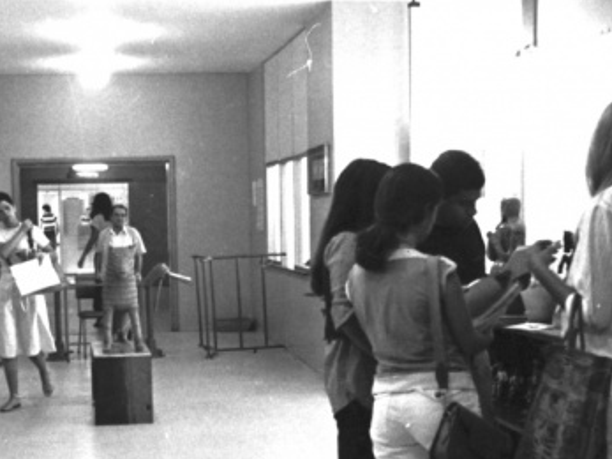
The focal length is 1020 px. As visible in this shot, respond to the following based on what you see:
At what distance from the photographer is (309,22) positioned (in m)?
8.79

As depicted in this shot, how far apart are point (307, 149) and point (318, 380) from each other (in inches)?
79.0

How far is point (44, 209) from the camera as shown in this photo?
458 inches

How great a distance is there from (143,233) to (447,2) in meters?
5.29

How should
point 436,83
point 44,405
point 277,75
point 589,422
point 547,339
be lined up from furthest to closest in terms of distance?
point 277,75 > point 436,83 > point 44,405 > point 547,339 > point 589,422

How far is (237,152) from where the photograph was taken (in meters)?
11.9

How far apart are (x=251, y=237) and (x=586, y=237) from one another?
942 cm

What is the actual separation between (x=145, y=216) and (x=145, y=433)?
20.2ft

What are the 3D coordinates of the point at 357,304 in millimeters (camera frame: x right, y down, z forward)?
(128, 192, 2641)

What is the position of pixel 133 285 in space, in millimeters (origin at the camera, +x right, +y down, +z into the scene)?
(-1377, 439, 8057)

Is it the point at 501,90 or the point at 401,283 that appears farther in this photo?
the point at 501,90

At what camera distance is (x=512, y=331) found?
3.78m

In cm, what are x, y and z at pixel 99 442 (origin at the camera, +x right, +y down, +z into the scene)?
(-117, 121, 565)

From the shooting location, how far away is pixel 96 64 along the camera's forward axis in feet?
35.1

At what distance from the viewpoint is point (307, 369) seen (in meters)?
8.47

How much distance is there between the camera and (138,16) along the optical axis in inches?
325

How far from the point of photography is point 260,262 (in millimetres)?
11422

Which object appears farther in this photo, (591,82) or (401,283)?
(591,82)

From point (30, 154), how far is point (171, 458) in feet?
22.1

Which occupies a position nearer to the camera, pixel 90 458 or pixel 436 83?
pixel 90 458

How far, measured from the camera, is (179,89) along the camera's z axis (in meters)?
11.7

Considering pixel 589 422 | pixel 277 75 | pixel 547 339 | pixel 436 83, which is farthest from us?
pixel 277 75

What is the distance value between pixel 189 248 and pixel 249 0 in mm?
4426
